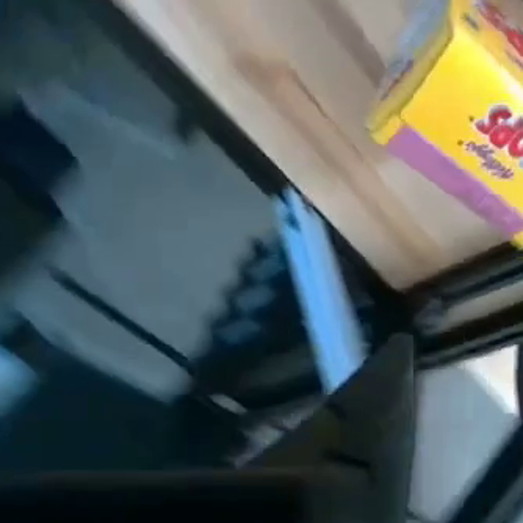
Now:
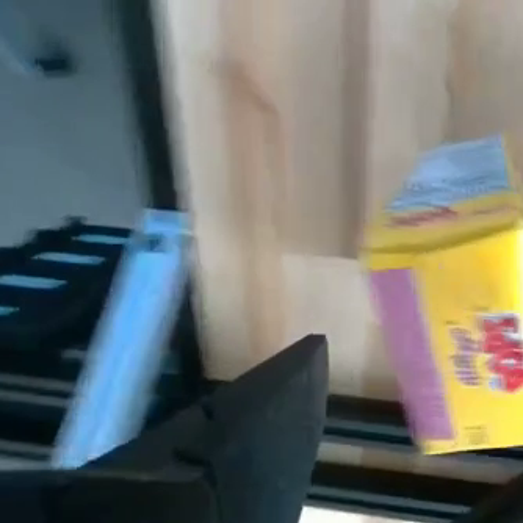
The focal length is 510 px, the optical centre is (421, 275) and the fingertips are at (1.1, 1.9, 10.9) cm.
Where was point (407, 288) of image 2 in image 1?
[418, 138]
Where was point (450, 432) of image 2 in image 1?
out of view
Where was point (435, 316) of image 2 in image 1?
[447, 144]
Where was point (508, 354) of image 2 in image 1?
[517, 137]
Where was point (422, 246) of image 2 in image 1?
[402, 102]
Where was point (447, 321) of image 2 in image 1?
[459, 143]
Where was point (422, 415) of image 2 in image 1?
[493, 220]
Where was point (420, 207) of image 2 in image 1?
[399, 70]
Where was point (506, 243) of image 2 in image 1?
[454, 53]
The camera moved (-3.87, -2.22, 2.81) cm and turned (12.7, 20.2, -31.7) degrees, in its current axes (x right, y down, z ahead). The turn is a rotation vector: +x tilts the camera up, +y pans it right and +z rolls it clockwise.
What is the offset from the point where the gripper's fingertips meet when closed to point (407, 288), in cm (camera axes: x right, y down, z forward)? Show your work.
In image 1: (418, 138)
Lens distortion: small
Corrected for the turn = (418, 138) rotated by (-12.7, -20.2, 31.7) degrees = (287, 216)
Shift in x = 287 - 407 = -120 px
Pixels from centre = 287 - 421 = -134 px
Depth = (focal length × move right - pixels from centre × move ahead) / shift = (510 × (-3.87) - (-134) × 2.81) / (-120) = (-1973.7 - (-376.54)) / (-120) = -1597.16 / (-120) = 13.3 cm
Right of the camera = (x - centre x) × depth / focal length = (407 - 421) × 13.3 / 510 = -0.4 cm
Down from the camera = (y - centre y) × depth / focal length = (288 - 275) × 13.3 / 510 = 0.3 cm
Offset = (right, down, depth) - fingertips = (-0.4, 0.3, 13.3) - (1.1, 1.9, 10.9) = (-1.5, -1.6, 2.4) cm
Is that point where the fingertips would close? no
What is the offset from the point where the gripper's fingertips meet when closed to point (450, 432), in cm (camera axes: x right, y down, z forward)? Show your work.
In image 1: out of view, so can't triangulate
Depth by eye ≈ 14.7 cm
Right of the camera = (x - centre x) × depth / focal length = (450 - 421) × 14.7 / 510 = 0.8 cm
Down from the camera = (y - centre y) × depth / focal length = (432 - 275) × 14.7 / 510 = 4.5 cm
Offset = (right, down, depth) - fingertips = (0.8, 4.5, 14.7) - (1.1, 1.9, 10.9) = (-0.3, 2.6, 3.8) cm
Is that point where the fingertips would close? no
